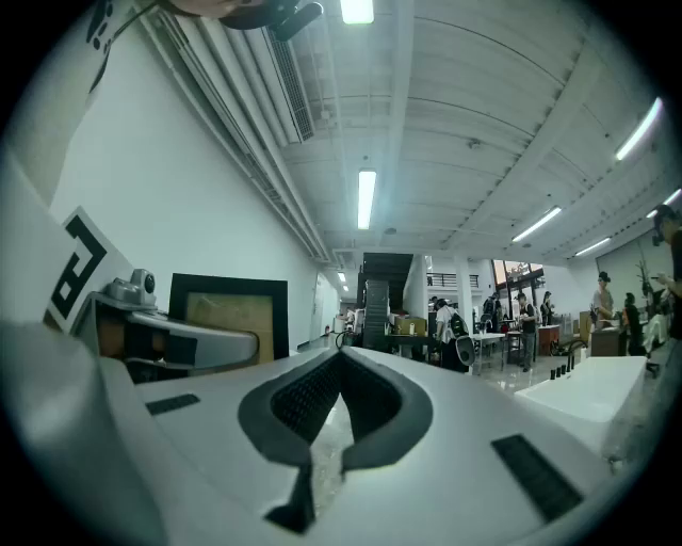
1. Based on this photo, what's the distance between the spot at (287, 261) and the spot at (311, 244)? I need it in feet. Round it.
3 ft
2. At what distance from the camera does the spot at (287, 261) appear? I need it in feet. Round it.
9 ft
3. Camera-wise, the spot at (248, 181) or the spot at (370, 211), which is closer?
The spot at (248, 181)
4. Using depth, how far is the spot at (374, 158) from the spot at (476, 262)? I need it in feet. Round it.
23 ft
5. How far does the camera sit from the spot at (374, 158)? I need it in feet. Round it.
5 ft
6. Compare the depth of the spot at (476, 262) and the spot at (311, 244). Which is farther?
The spot at (476, 262)
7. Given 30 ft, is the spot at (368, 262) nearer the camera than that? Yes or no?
Yes
